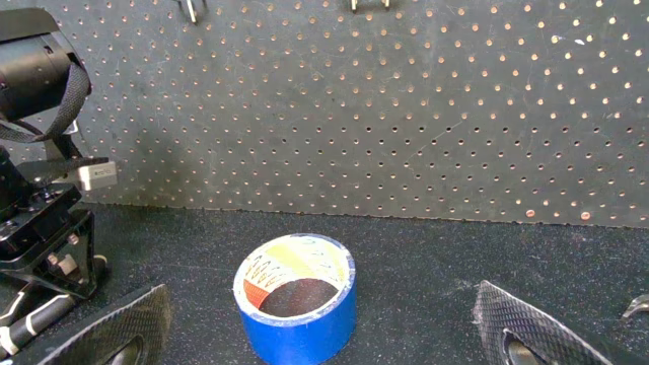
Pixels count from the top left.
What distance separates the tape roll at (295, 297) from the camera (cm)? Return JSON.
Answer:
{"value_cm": 29.0}
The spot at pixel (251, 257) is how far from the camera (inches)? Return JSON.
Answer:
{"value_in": 10.2}
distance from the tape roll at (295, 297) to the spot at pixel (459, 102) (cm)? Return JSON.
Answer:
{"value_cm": 23.3}
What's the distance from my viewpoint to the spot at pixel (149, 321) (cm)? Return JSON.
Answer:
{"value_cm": 8.6}
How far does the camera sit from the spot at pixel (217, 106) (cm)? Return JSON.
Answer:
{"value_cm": 35.6}
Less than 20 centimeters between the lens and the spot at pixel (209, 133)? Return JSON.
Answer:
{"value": false}
